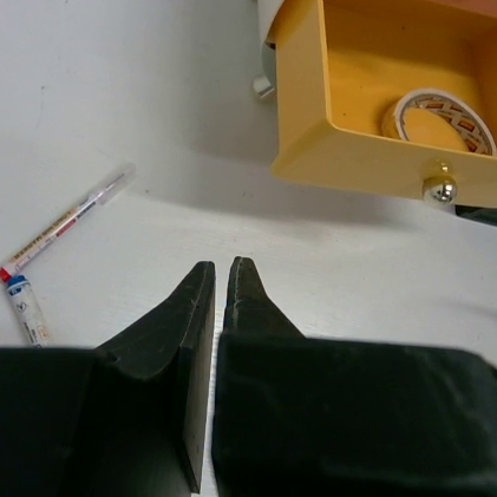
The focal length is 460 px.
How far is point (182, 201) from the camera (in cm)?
39.5
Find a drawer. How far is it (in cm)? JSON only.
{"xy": [359, 45], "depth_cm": 37.9}
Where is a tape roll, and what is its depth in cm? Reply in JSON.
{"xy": [443, 104], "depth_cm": 37.8}
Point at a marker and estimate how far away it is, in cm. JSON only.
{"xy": [123, 175], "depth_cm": 38.4}
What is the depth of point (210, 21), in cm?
46.2
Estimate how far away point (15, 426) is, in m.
0.035
